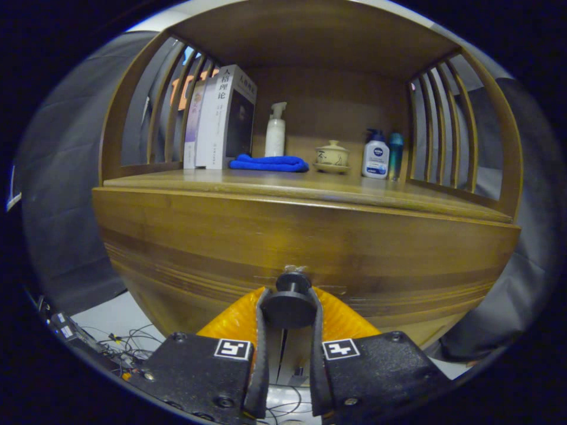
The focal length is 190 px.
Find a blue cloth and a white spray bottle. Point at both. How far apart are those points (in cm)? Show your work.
Blue cloth: at (290, 164), depth ≈ 33.3 cm
White spray bottle: at (277, 126), depth ≈ 39.1 cm
Difference across the image ≈ 13.3 cm
Depth difference = 39.1 - 33.3 = 5.8 cm
Total distance = √(difference across the image² + depth difference²) = √(13.3² + 5.8²) = 14.5 cm
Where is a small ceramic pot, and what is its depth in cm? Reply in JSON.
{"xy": [332, 155], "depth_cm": 37.1}
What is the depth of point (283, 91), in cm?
39.8
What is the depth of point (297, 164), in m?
0.33
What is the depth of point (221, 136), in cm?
30.4
